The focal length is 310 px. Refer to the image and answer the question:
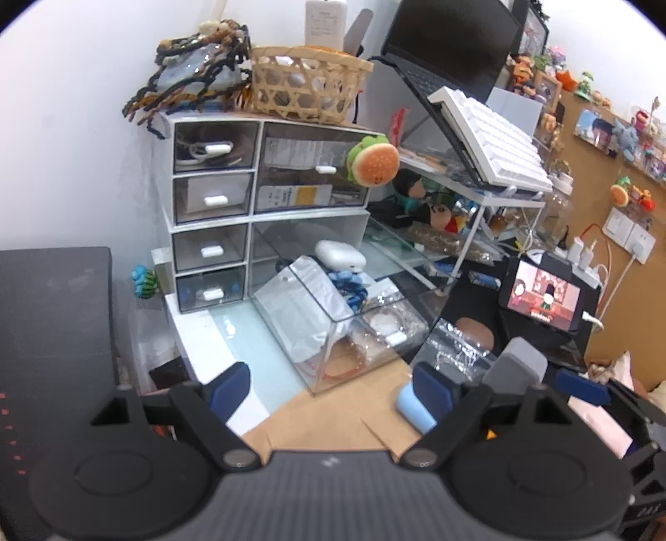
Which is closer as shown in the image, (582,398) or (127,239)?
(582,398)

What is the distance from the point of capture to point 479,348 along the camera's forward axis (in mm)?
306

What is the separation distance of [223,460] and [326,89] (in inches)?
10.57

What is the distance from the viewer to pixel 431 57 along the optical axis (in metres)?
0.38

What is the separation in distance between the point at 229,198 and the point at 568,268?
48.9 cm

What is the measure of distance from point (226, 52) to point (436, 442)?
304mm

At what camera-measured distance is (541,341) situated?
34.9cm

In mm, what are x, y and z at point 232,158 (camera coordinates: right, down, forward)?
(-82, -114, 233)

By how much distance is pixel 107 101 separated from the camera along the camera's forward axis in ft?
0.75

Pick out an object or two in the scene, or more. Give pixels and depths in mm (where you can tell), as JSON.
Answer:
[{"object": "clear drawer", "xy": [329, 329]}, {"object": "white earbud case", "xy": [340, 254], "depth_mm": 339}, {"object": "organizer", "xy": [208, 199], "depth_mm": 235}]

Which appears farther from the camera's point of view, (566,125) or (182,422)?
(566,125)

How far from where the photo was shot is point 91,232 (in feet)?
1.00

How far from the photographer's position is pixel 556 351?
34.2cm

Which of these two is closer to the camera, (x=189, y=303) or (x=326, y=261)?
(x=189, y=303)

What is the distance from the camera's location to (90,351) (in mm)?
251

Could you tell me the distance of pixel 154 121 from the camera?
23.9 cm

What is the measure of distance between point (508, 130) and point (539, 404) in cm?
48.7

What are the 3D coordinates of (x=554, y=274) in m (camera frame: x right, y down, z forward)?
(0.343, -0.029, 0.379)
